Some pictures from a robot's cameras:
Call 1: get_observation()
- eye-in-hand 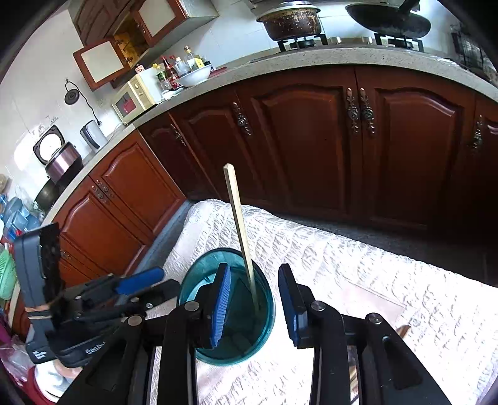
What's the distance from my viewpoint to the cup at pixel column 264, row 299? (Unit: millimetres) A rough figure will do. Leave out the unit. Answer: 174
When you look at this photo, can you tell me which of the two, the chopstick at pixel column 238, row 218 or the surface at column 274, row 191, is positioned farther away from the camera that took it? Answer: surface at column 274, row 191
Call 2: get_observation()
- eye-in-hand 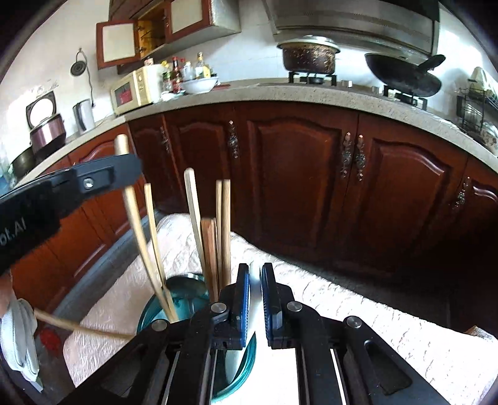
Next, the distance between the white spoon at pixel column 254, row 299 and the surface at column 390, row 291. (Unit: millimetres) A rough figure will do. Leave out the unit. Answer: 925
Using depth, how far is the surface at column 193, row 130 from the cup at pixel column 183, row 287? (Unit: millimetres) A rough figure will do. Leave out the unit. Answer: 711
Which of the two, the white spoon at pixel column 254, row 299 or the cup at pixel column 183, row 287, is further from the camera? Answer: cup
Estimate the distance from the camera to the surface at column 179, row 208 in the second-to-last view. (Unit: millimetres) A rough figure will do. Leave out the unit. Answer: 1387
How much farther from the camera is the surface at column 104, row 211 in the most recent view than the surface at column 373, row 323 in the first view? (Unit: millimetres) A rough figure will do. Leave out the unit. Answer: 872
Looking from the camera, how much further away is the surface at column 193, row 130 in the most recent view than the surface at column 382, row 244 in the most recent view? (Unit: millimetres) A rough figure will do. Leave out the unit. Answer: 117
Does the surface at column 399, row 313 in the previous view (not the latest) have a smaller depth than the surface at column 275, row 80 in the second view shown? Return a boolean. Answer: True
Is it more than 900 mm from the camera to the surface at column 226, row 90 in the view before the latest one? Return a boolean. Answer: False
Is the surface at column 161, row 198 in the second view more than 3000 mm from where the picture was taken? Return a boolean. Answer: False
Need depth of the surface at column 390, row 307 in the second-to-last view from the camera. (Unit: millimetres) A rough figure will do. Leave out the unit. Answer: 183
